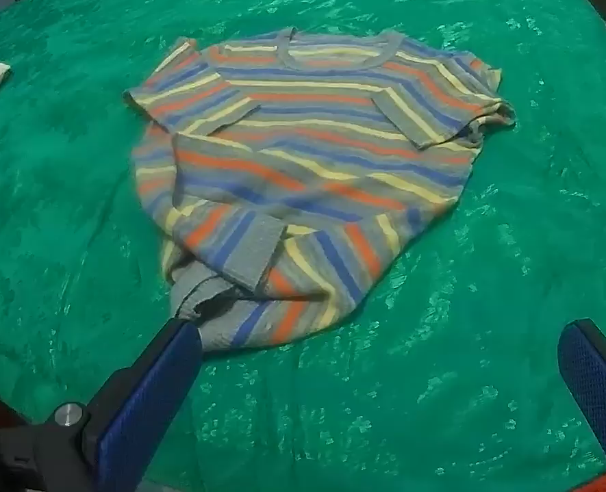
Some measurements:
Depth estimate for pixel 579,70, please. Measure in meters. Roughly is fine. -> 0.47 meters
Taking depth into account, what's the distance between pixel 319,130 and pixel 248,294 (meters)? Roughly is fine. -> 0.21 meters
In this picture, how far from the camera is pixel 374,371 (meters)? Roughly is fine. -> 0.29 meters
